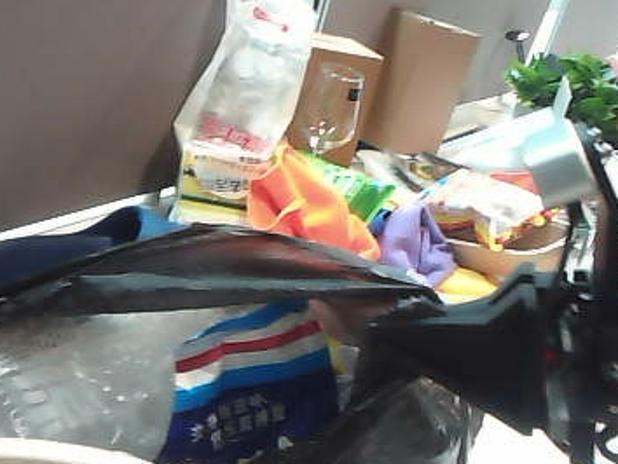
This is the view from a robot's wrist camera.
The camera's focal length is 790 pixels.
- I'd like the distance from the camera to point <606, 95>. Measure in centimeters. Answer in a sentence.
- Point <606, 95> lies at roughly 149.1cm from the camera.
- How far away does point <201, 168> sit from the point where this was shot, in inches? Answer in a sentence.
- The z-distance from the camera to point <201, 168> is 36.6in.
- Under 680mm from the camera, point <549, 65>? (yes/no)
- no
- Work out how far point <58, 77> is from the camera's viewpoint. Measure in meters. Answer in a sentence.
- Seen from the camera, point <58, 77> lies at a depth of 0.810m.
